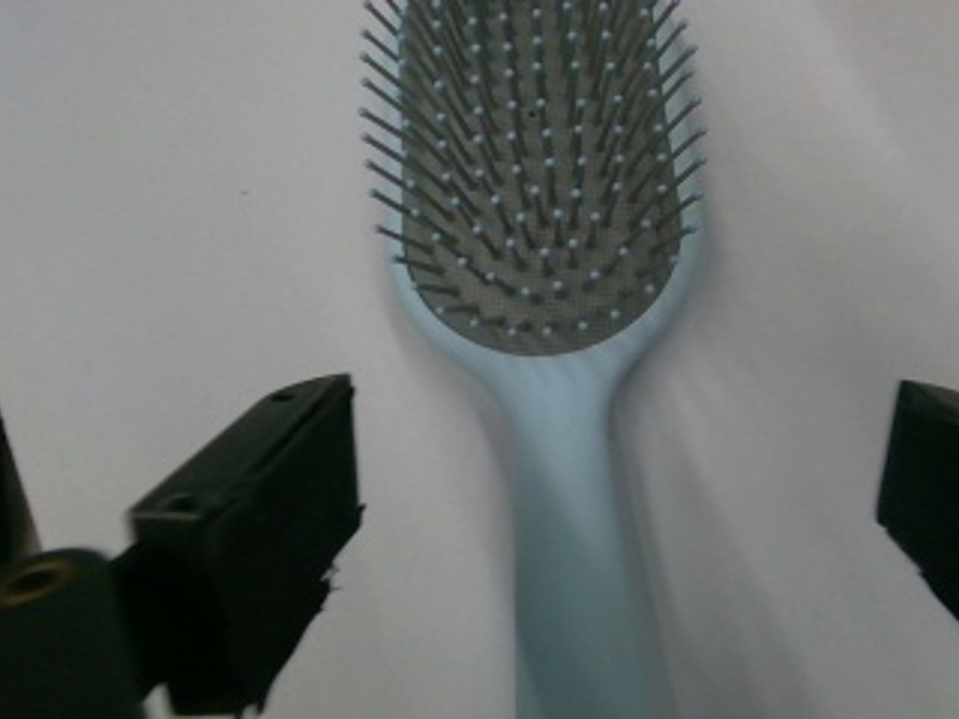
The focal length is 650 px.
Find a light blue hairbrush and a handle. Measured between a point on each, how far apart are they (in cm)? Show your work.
Light blue hairbrush: at (534, 139), depth ≈ 14.8 cm
Handle: at (582, 618), depth ≈ 13.3 cm
Offset in the image plane ≈ 10.4 cm
Depth offset = 14.8 − 13.3 = 1.5 cm
Straight-line distance = √(offset in the image plane² + depth offset²) = √(10.4² + 1.5²) = 10.5 cm
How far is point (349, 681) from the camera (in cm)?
14.6
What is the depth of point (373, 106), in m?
0.175
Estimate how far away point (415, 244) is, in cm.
14.7
